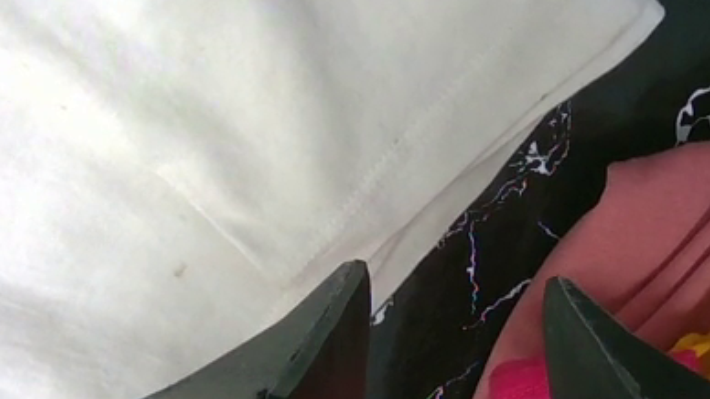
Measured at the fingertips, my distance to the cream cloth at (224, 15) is 9cm.
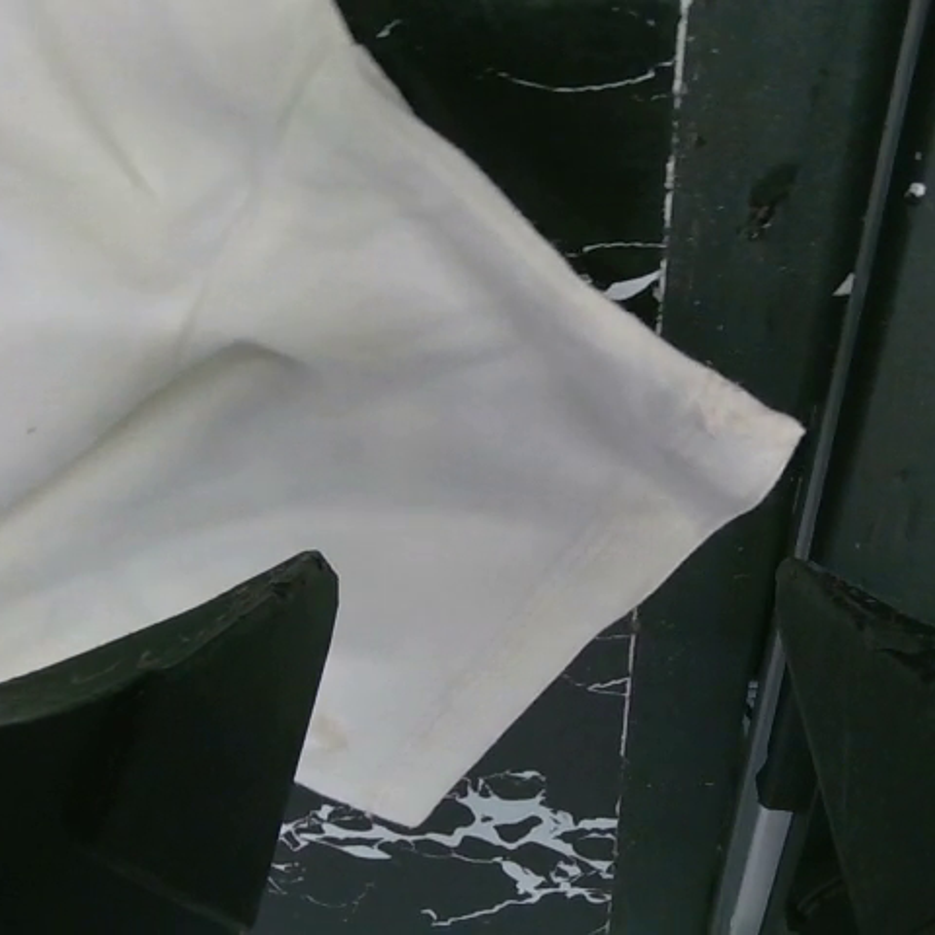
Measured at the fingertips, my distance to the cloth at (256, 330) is 8cm.
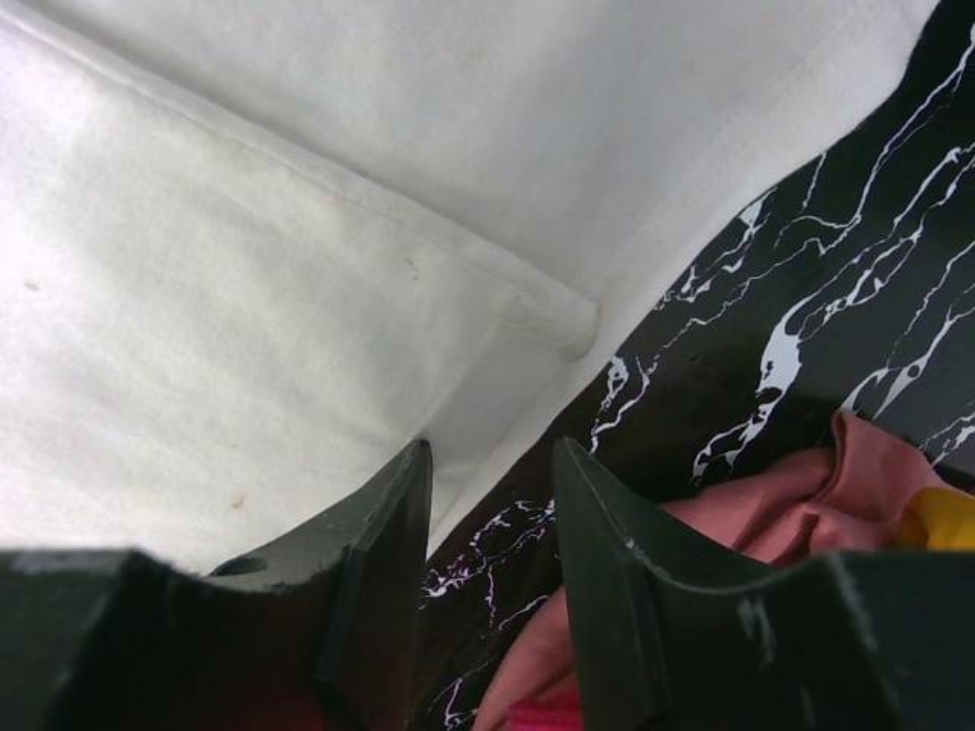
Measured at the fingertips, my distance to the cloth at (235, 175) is 8cm.
